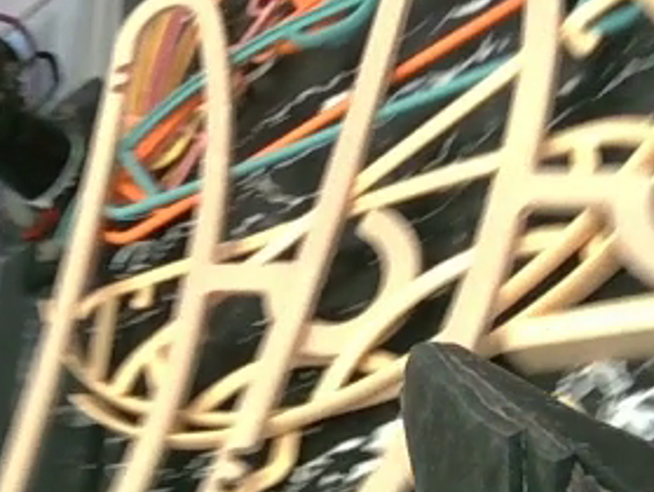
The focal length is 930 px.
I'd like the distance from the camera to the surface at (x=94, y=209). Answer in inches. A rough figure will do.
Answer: 22 in
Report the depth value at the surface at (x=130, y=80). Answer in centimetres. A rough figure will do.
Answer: 60 cm
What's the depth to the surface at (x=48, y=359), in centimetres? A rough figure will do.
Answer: 52 cm
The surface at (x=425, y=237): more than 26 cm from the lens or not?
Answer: yes
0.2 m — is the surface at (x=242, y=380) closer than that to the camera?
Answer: no
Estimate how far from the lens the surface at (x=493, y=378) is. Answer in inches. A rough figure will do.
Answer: 5 in
